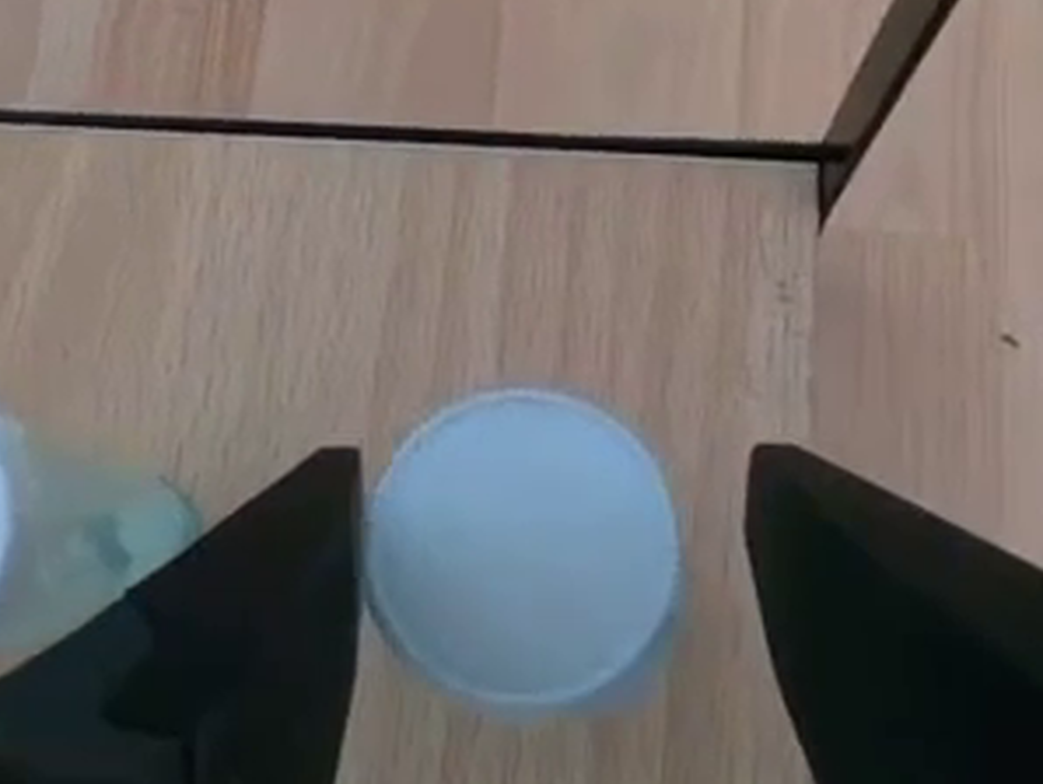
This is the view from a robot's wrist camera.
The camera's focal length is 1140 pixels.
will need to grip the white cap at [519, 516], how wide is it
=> Roughly 2.6 cm
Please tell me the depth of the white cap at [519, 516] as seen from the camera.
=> Roughly 9.5 cm
